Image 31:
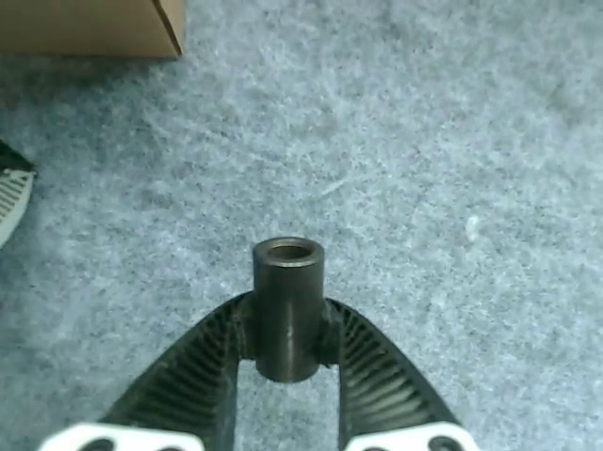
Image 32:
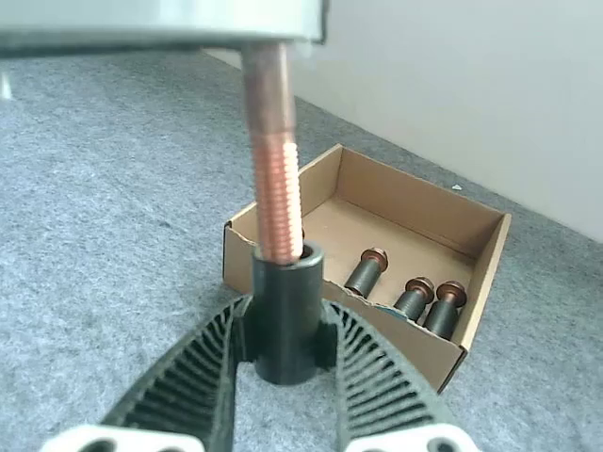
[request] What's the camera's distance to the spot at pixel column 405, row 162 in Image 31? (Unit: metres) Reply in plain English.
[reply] Roughly 0.159 metres.
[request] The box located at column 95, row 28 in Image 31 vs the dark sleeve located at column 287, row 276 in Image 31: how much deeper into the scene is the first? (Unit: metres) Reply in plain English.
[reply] 0.029 metres farther.
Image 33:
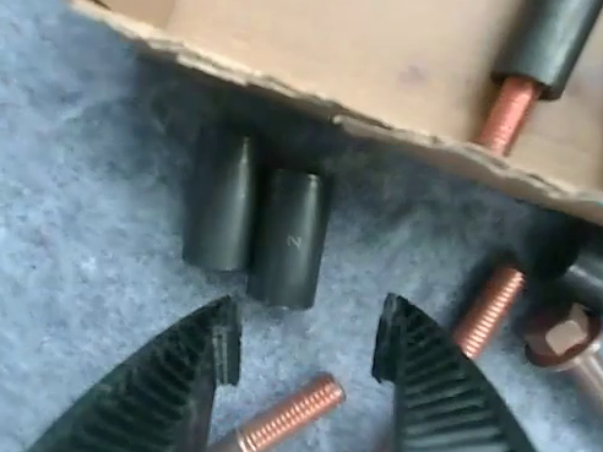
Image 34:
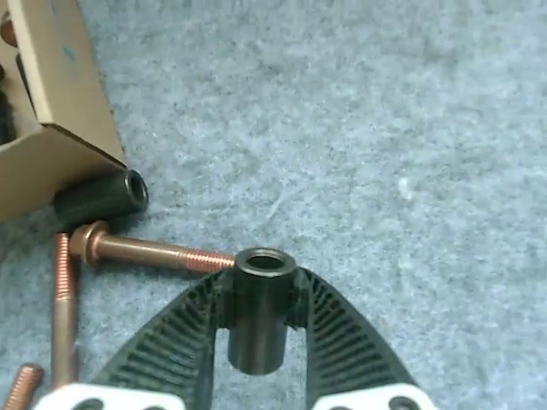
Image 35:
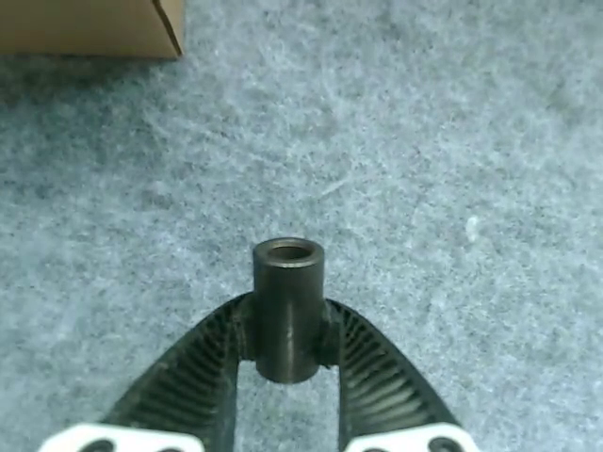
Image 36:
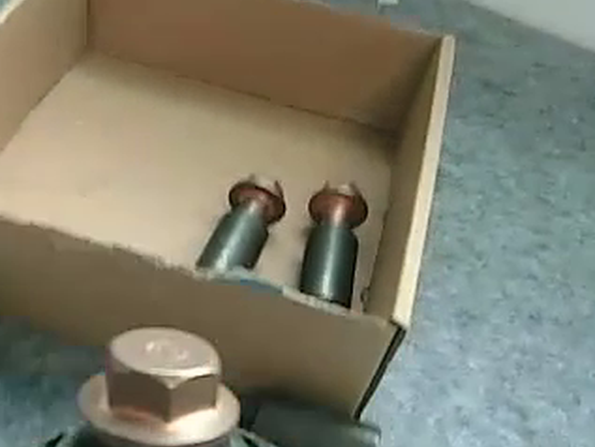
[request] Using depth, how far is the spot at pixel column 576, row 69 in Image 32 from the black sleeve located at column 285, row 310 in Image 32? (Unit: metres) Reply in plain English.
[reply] Roughly 0.391 metres in a straight line.
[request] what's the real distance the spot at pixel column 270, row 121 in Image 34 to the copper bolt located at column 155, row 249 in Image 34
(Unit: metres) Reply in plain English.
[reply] roughly 0.074 metres
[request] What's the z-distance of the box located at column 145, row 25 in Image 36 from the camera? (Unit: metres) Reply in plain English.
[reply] Roughly 0.349 metres.
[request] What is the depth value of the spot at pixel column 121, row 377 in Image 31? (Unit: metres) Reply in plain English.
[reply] It's 0.147 metres away.
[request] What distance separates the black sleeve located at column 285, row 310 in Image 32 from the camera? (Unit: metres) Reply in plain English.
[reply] It's 0.102 metres away.
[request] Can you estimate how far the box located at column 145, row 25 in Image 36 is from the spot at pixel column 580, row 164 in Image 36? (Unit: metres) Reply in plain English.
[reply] I'd say 0.191 metres.
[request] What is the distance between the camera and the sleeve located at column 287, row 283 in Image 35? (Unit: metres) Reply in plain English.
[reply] 0.103 metres.
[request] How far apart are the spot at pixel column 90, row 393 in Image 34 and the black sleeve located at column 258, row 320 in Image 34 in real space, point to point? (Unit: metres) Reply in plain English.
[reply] ~0.047 metres
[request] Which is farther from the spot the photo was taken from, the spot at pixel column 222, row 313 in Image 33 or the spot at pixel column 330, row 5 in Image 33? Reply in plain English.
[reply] The spot at pixel column 330, row 5 in Image 33 is further.
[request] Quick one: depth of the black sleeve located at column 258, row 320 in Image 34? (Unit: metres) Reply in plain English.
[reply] 0.106 metres.
